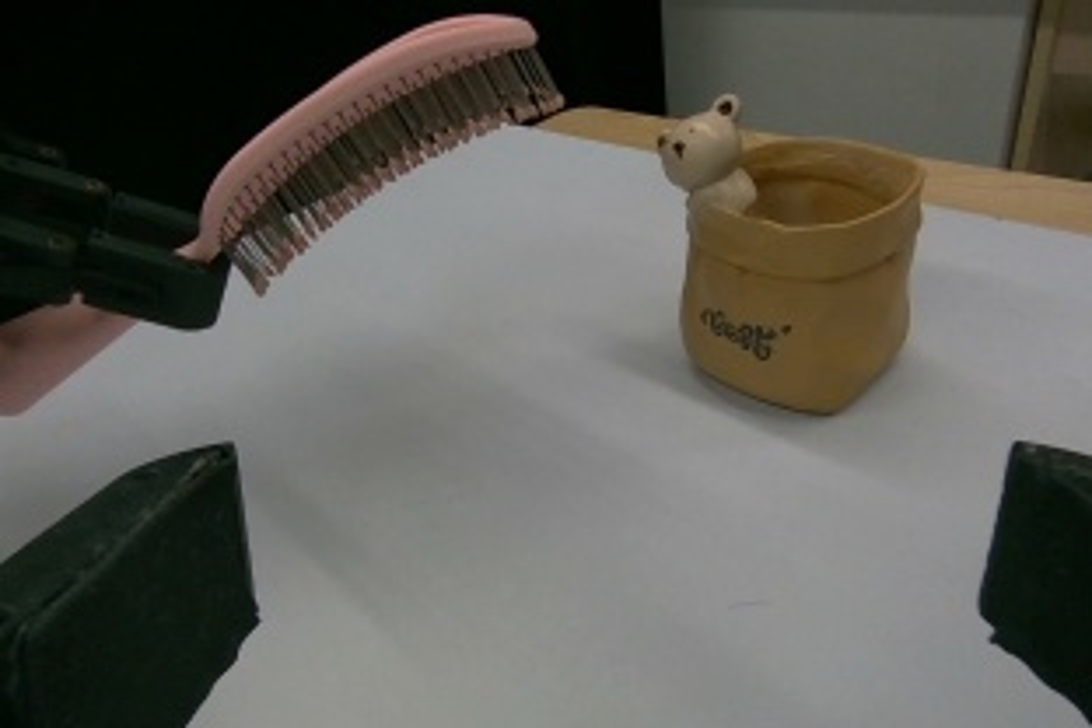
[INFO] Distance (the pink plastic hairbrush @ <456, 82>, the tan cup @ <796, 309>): 129 millimeters
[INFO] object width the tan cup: 75 millimeters
